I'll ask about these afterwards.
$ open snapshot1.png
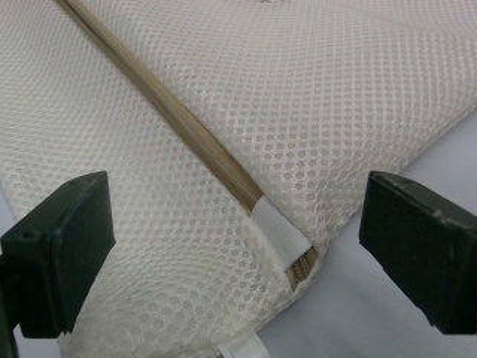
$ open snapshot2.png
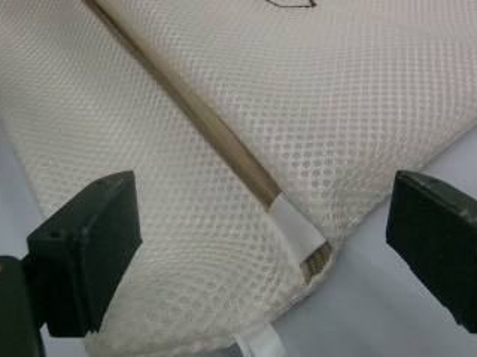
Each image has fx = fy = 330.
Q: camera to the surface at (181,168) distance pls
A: Approximately 139 millimeters.
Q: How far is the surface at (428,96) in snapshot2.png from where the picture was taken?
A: I'd say 143 millimeters.
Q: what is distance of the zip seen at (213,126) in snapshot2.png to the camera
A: Roughly 141 millimeters.
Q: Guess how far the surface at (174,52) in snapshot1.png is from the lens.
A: Roughly 155 millimeters from the viewpoint.
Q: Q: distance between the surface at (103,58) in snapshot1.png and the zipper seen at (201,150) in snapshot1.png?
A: My estimate is 84 millimeters.
